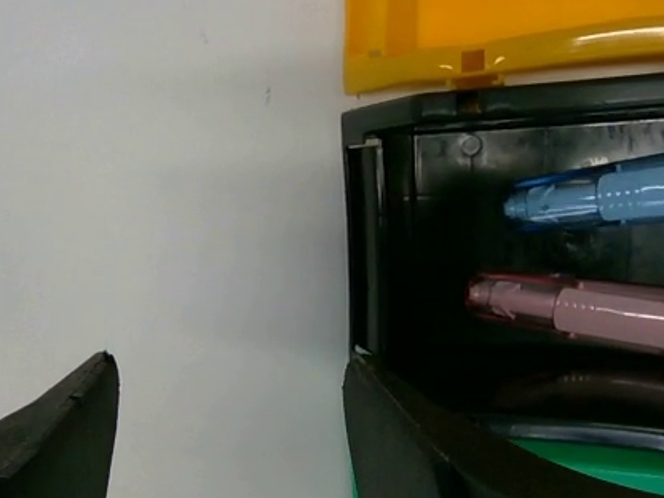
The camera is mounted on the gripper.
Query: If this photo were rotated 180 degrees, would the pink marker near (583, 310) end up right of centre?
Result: no
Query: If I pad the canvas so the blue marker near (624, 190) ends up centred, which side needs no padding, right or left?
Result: left
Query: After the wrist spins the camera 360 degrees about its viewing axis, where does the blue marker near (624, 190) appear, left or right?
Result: right
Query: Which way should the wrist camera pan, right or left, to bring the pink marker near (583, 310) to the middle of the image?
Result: right
